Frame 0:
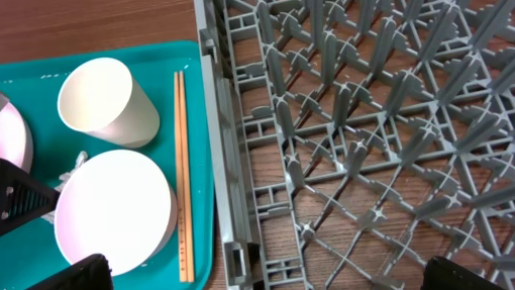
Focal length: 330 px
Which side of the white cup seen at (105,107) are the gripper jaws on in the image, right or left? Right
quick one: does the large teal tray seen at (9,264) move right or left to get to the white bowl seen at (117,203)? Right
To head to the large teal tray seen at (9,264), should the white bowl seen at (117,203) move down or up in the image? Down
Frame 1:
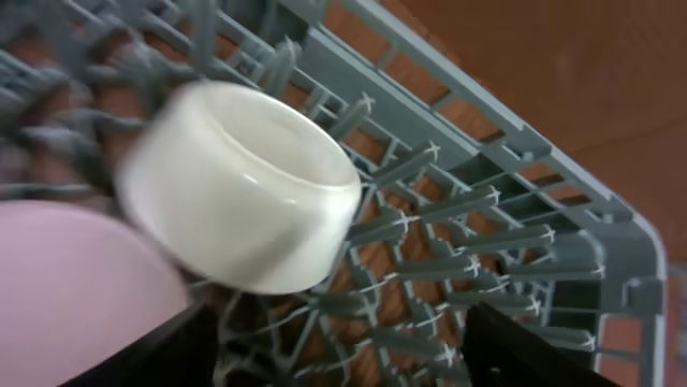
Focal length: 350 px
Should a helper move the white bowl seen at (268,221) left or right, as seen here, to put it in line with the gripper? Right
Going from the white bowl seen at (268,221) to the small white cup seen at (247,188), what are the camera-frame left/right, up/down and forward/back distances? Left by 0.008 metres, up by 0.013 metres, back by 0.005 metres
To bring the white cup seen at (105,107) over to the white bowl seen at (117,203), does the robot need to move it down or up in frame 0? Down
